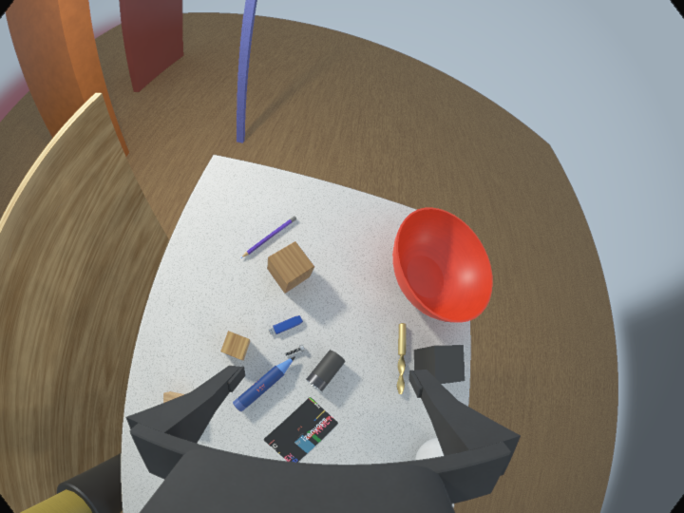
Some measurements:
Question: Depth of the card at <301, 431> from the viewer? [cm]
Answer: 27.3 cm

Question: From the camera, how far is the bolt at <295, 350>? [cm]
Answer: 31.2 cm

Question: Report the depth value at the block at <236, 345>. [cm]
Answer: 27.3 cm

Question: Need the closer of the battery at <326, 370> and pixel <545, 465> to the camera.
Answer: the battery at <326, 370>

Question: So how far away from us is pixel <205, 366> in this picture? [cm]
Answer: 27.3 cm

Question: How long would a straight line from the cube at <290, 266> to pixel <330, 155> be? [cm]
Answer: 151.1 cm

